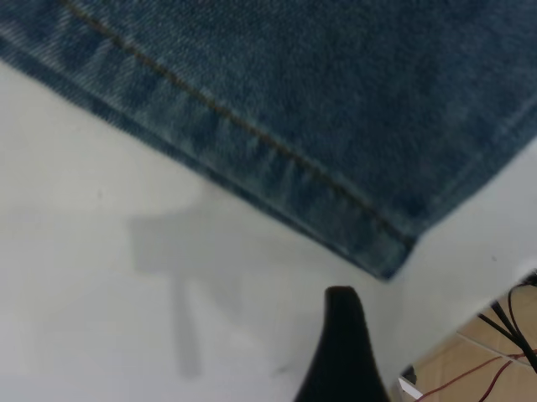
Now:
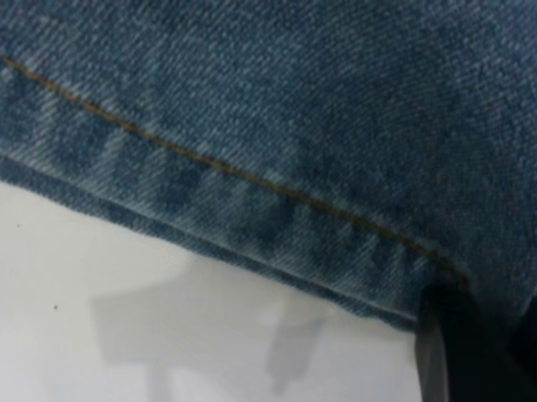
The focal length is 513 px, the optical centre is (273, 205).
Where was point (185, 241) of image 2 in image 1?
[218, 178]
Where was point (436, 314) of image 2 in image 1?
on the gripper
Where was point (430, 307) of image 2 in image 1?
on the gripper
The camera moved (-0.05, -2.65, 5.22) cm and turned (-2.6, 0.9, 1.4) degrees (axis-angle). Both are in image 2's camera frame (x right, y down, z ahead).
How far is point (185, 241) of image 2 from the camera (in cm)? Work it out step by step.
Same point in image 1: (218, 178)
Lens distortion: small
With the camera's turn undone = (218, 178) rotated by (2.6, -0.9, -1.4) degrees = (209, 156)
Shift in y = 156 − 241 = -85 px
Pixels from centre = 156 − 205 = -49 px
Depth = (focal length × move down − pixels from centre × move ahead) ÷ shift = (513 × (-2.65) − (-49) × 5.22) ÷ (-85) = (-1359.45 − (-255.78)) ÷ (-85) = -1103.67 ÷ (-85) = 13.0 cm
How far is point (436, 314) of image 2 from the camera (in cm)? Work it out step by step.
Same point in image 1: it moves with the camera, so can't triangulate
Depth ≈ 11.2 cm
